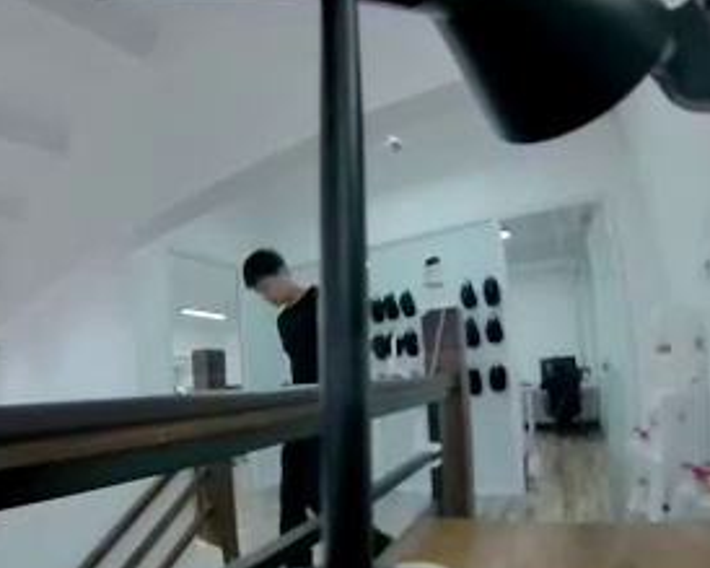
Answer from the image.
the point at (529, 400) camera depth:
4.6 m.
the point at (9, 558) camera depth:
1.0 m.
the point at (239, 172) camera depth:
2.2 m.
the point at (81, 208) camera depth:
3.1 m.
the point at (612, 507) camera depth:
2.6 m.
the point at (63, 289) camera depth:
3.5 m.
